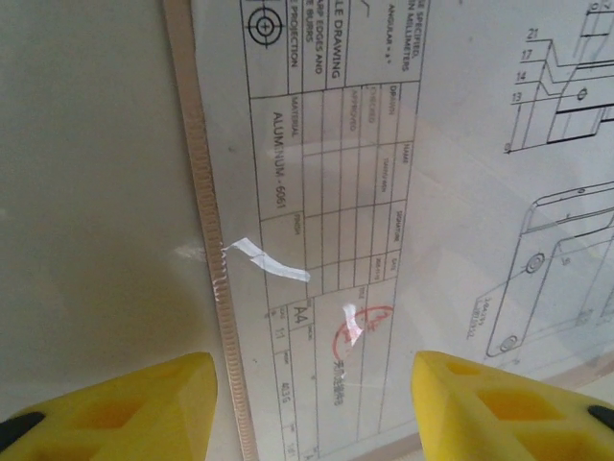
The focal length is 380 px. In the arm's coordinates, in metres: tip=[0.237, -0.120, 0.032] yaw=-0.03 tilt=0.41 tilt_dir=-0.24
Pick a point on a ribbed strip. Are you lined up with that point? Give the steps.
Ribbed strip: pixel (221, 287)
Spot straight below the gripper: (292, 330)
Gap right in the image: about -0.017 m
Gap up in the image: about 0.022 m
Image right, in the arm's axes = (cos(yaw), sin(yaw)) = (cos(-0.03), sin(-0.03)) = (1.000, -0.030)
Image up, in the arm's axes = (-sin(yaw), cos(yaw)) = (0.030, 1.000)
Move = gap right * image right + gap up * image up = -0.017 * (1.000, -0.030) + 0.022 * (0.030, 1.000) = (-0.016, 0.023) m
Target = tip + move = (0.237, -0.120) + (-0.016, 0.023) = (0.221, -0.097) m
Distance to move = sqrt((-0.016)^2 + 0.023^2) = 0.028 m
Lined up (within 0.02 m)? 0.028 >= 0.02, so no
